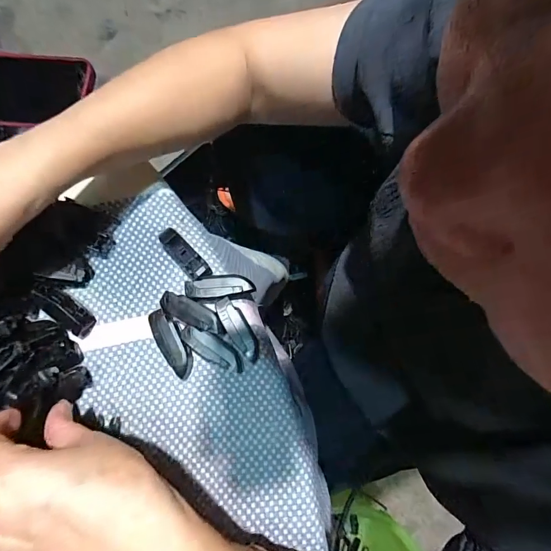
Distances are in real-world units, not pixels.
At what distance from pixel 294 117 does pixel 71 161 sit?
183mm

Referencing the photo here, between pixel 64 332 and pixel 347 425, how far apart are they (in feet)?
1.577

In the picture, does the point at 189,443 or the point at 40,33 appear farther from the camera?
the point at 40,33

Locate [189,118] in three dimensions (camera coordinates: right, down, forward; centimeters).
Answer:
(-6.4, -11.7, 28.1)

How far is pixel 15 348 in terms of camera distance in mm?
269

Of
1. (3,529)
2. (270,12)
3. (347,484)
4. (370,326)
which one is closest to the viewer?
(3,529)

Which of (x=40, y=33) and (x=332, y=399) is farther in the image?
(x=40, y=33)

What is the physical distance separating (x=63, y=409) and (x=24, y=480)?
6.6 cm

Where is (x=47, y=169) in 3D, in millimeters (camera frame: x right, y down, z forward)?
(-145, -67, 239)

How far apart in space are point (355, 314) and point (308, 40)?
30.0cm

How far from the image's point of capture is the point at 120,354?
303 mm

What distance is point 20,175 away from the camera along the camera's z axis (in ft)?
0.762

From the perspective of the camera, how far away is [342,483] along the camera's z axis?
56.9cm

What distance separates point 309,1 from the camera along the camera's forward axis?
157.1cm

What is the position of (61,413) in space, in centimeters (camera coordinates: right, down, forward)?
(-13.4, 8.6, 23.5)

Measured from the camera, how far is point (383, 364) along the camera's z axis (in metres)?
0.458

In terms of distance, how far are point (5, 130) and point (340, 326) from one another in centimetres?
40.8

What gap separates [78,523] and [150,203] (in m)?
0.237

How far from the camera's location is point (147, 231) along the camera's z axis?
0.326m

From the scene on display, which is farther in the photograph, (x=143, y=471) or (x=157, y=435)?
(x=157, y=435)

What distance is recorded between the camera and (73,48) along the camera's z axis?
1.322 meters

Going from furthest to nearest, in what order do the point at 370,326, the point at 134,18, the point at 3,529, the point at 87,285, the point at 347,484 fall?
the point at 134,18
the point at 347,484
the point at 370,326
the point at 87,285
the point at 3,529

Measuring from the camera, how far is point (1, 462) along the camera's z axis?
0.177m
